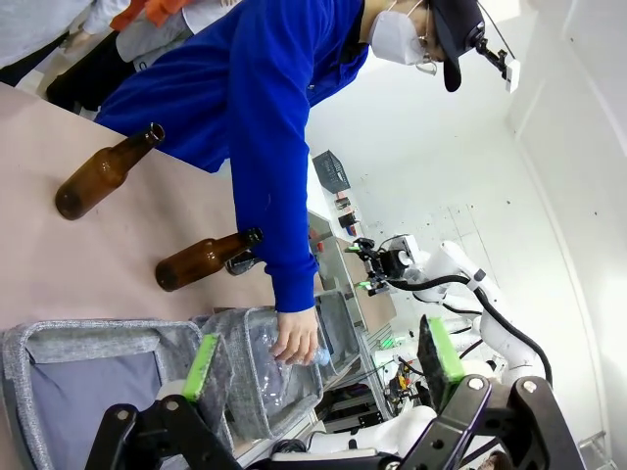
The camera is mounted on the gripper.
From this vantage point, how far off is the surface at (x=366, y=97) in m? Format: JSON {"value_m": 2.45}
Say whether the surface at (x=359, y=306) sits closer to the lens than the surface at (x=579, y=394) does. Format: JSON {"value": true}
What's the distance to the surface at (x=82, y=389) from the camera position in m? Format: JSON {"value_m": 0.33}
Distance of the surface at (x=82, y=389) relative to the surface at (x=311, y=432) in m? Format: JSON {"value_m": 0.86}
Given the surface at (x=562, y=247) and the surface at (x=311, y=432), return the one closer to the camera. Format: JSON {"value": "surface at (x=311, y=432)"}
Checking: how far is the surface at (x=118, y=363) from my camera right now in m? Format: JSON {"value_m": 0.39}
Estimate the distance that separates the surface at (x=366, y=97) and the surface at (x=359, y=306). In m, please. Format: JSON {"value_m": 1.50}
